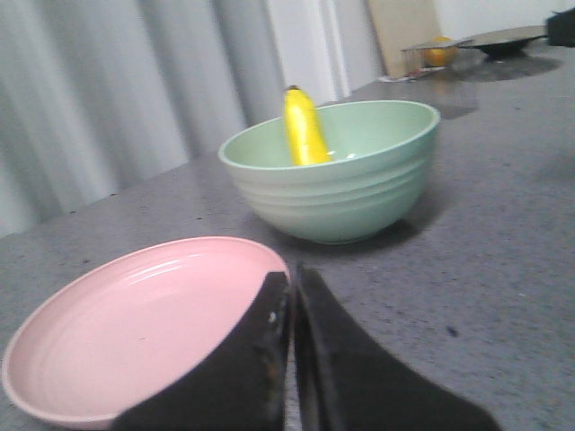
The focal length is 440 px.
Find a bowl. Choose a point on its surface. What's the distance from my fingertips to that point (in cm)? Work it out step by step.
Where the fingertips would meet: at (286, 323), depth: about 11.6 cm
Bowl: at (340, 201), depth: about 33.0 cm
Forward = object depth - fingertip depth = 33.0 - 11.6 = 21.4 cm
Right of the fingertips: about 3.9 cm
Down from the fingertips: about -3.0 cm
Total distance = sqrt(forward^2 + right^2 + down^2) = sqrt(21.4^2 + 3.9^2 + (-3.0)^2) = 22.0 cm
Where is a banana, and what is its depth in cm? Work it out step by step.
Location: (308, 147)
Edges: (285, 131), (318, 120)
Size in the image = sqrt((318 - 285)^2 + (131 - 120)^2) = 35 px
Real size: about 3.6 cm
Distance from the camera = focal length * real size / size in the image = 440 * 3.6 / 35 = 45.3 cm
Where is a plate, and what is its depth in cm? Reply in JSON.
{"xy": [135, 323], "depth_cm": 33.5}
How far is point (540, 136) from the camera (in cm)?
55.3
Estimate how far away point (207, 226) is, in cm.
48.4
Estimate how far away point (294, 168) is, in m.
0.316
